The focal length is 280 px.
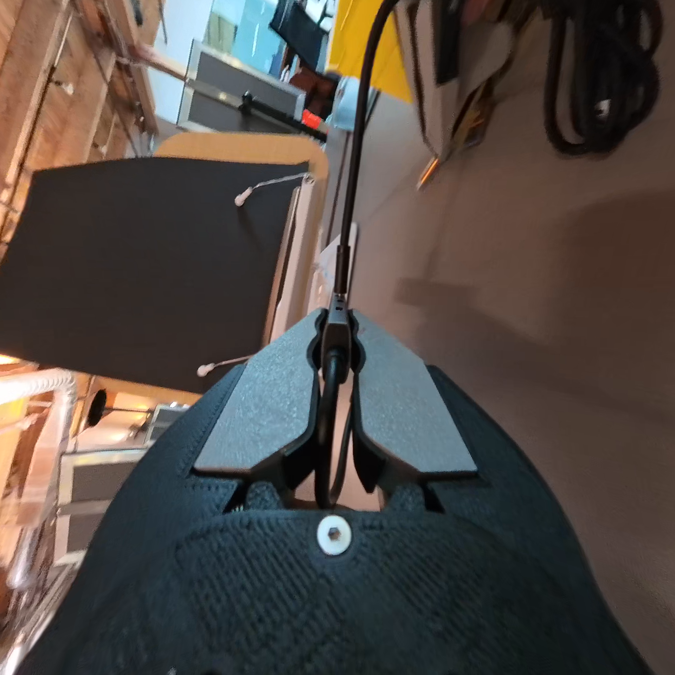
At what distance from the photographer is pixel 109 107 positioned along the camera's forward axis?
497.2 cm

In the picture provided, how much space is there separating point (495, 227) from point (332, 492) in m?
0.195

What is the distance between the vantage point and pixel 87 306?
346 mm

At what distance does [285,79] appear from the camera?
304.4 centimetres

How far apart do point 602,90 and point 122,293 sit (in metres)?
0.437

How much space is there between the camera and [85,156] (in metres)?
4.213

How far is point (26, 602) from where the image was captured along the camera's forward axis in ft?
13.909

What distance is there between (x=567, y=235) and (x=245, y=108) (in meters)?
0.907

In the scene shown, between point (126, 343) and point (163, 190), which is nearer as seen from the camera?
point (126, 343)

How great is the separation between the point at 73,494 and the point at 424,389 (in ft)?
2.750

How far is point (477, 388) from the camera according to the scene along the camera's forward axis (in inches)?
6.77

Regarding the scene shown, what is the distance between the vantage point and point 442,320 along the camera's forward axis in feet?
0.692

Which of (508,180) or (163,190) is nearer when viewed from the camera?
(508,180)

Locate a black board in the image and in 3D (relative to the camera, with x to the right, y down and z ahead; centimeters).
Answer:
(146,274), at (-22.9, -7.6, 33.9)

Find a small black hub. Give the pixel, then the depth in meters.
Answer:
(336,328), 0.104 meters

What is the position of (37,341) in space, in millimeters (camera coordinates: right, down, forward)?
(-371, 5, 350)

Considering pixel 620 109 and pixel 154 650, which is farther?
pixel 620 109

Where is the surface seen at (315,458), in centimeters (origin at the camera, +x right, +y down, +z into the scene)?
(-0.6, 3.4, 7.9)

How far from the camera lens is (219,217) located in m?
0.339
